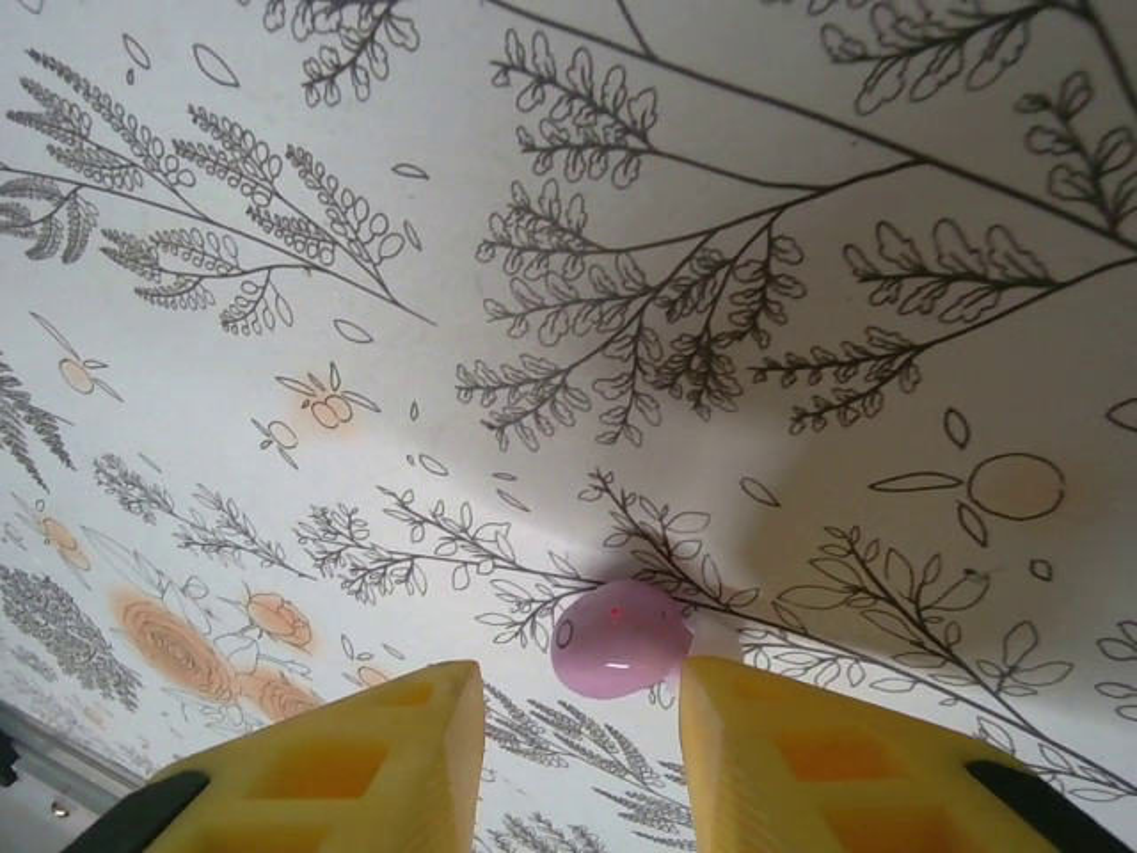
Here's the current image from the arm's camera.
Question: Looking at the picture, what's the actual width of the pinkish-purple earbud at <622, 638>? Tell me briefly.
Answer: From the image, the width of the pinkish-purple earbud at <622, 638> is estimated at 2.1 cm.

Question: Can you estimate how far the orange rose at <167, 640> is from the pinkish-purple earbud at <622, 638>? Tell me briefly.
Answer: Going straight from the pinkish-purple earbud at <622, 638> to the orange rose at <167, 640> covers 15.2 cm.

